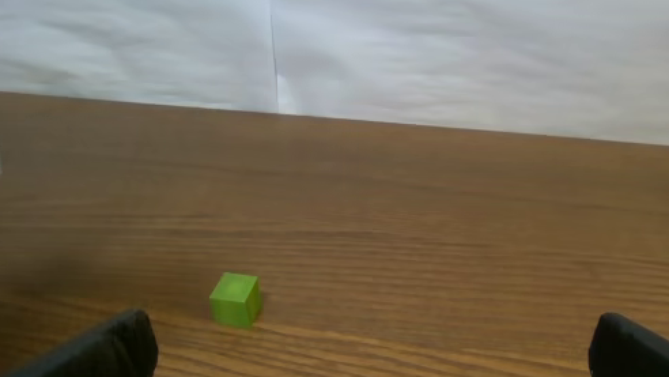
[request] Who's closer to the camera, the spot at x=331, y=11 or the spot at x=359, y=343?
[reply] the spot at x=359, y=343
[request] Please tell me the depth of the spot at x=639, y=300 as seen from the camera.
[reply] ~0.328m
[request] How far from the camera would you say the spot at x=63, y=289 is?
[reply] ~0.364m
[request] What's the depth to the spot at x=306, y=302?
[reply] ~0.340m
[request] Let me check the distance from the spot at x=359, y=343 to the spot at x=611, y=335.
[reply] ~0.236m
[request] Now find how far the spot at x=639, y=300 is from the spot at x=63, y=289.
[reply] ~0.454m
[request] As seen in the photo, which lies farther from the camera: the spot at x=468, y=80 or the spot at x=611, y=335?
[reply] the spot at x=468, y=80
